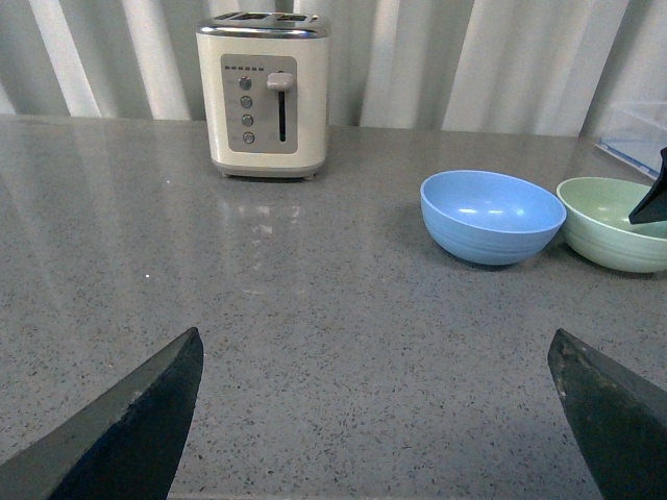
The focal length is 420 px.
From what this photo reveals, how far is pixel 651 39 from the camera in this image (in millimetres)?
701

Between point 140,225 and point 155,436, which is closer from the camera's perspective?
point 155,436

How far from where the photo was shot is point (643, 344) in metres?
0.316

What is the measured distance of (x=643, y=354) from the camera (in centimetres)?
30.7

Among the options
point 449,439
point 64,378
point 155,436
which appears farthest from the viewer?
point 64,378

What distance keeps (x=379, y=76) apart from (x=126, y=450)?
0.761 meters

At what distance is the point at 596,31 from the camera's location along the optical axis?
0.694 m

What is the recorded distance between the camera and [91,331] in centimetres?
30.3

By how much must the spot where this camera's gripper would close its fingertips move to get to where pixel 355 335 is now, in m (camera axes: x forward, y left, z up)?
(0.209, -0.008, -0.038)

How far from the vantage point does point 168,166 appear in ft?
1.922

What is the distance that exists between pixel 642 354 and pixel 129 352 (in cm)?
37.3

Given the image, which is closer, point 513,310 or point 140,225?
point 513,310

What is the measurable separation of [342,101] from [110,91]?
1.400ft

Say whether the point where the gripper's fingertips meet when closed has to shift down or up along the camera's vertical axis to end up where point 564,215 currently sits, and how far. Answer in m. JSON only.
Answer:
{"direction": "up", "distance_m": 0.058}

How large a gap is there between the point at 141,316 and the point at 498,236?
0.961 feet

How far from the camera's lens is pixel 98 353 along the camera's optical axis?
28.6cm

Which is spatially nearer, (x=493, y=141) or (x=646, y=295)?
(x=646, y=295)

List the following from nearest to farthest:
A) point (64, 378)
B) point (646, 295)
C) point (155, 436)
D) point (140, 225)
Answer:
point (155, 436) → point (64, 378) → point (646, 295) → point (140, 225)

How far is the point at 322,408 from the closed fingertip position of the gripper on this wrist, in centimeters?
17.1

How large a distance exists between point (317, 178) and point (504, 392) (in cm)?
37.5

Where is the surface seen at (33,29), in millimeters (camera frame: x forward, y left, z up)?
(700, 507, 384)

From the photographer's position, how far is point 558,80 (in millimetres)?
742

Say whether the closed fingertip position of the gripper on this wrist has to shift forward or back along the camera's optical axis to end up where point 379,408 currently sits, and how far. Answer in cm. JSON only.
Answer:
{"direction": "forward", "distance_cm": 15.5}

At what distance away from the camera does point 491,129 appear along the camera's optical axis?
800 mm

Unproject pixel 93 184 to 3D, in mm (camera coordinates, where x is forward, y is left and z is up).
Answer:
(523, 304, 90)

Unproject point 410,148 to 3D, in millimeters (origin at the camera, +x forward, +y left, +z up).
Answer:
(690, -128, 179)

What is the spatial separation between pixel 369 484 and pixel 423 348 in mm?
111
